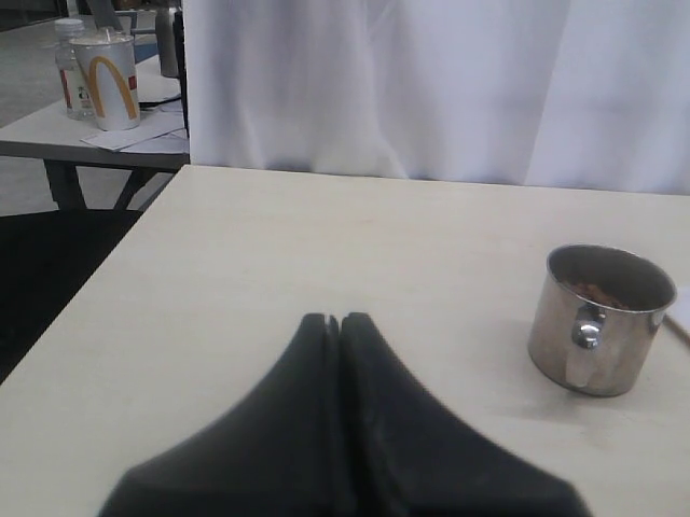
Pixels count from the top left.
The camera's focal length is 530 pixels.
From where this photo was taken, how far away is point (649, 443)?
About 0.340 m.
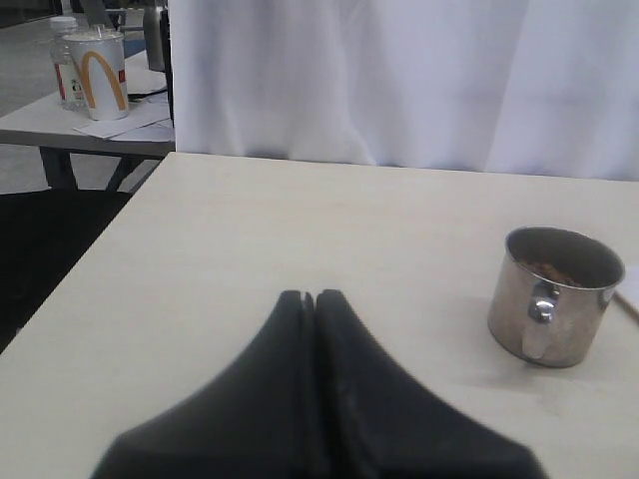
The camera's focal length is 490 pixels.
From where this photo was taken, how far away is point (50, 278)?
About 0.507 m.
